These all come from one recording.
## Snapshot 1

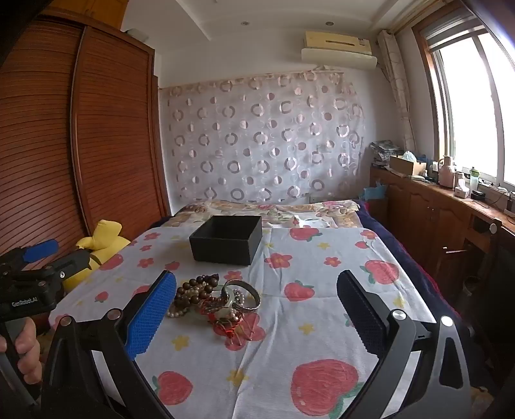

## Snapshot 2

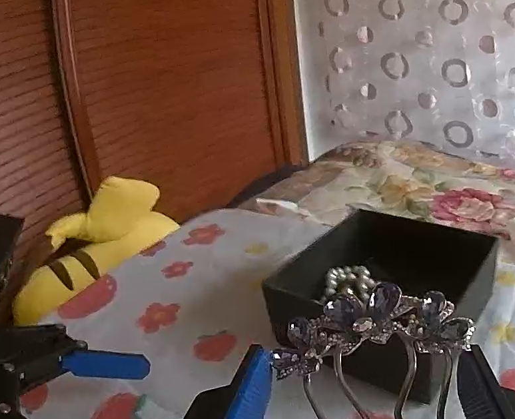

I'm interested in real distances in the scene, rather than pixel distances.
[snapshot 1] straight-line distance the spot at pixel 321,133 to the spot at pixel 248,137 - 2.6 feet
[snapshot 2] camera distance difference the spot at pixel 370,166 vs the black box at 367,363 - 3.3 feet
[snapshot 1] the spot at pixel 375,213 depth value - 5.5 feet
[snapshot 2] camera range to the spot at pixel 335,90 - 7.3 feet
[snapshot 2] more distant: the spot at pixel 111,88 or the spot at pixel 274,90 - the spot at pixel 274,90
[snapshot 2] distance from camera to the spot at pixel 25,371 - 0.6 feet
